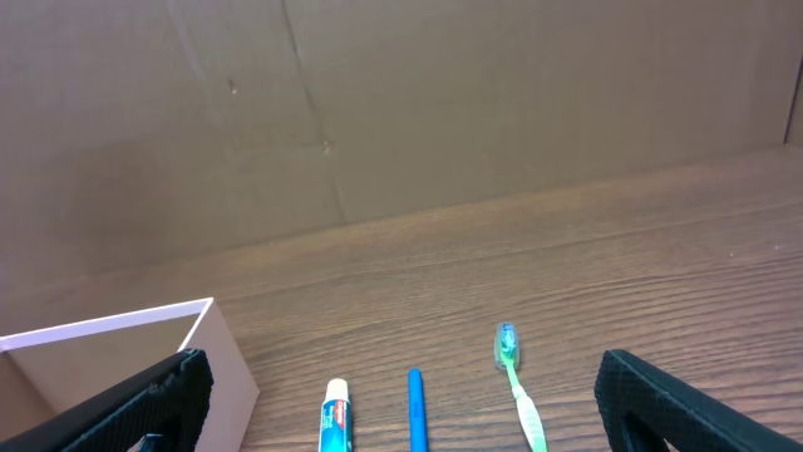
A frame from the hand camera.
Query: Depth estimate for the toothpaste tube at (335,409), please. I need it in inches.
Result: 11.7 inches
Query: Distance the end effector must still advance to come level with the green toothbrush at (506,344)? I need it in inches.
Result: 7.3 inches
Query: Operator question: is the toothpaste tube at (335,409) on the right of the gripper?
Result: No
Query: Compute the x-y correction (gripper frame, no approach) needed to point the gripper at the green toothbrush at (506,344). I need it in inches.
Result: Right: 3.4 inches / down: 5.9 inches
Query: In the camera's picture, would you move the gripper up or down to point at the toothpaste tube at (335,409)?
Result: Down
